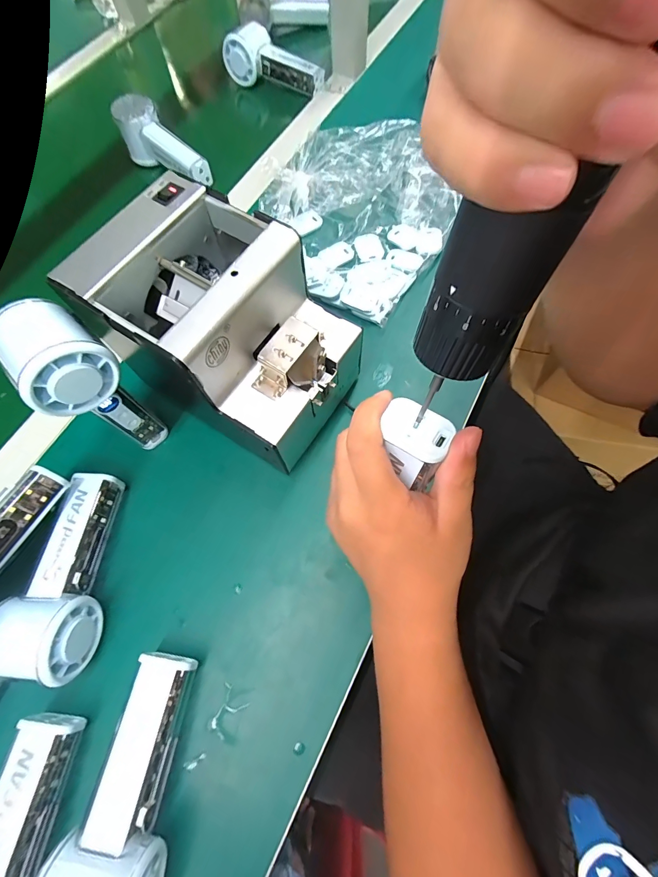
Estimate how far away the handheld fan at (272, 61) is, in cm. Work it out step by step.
Endpoints: (225, 36), (311, 98)
True size ~ 15.5 cm
Size in pixels = sqrt((311 - 225)**2 + (98 - 36)**2) = 106 px
Focal length ~ 370 px
Distance = focal length * true size / size in pixels = 370 * 15.5 / 106 = 54.1 cm
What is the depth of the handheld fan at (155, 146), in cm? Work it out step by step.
Endpoints: (124, 94), (209, 187)
True size ~ 16.4 cm
Size in pixels = sqrt((209 - 124)**2 + (187 - 94)**2) = 126 px
Distance = focal length * true size / size in pixels = 370 * 16.4 / 126 = 48.2 cm
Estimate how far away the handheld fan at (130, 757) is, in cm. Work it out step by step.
Endpoints: (196, 660), (95, 876)
True size ~ 15.9 cm
Size in pixels = sqrt((196 - 95)**2 + (876 - 660)**2) = 238 px
Distance = focal length * true size / size in pixels = 370 * 15.9 / 238 = 24.7 cm
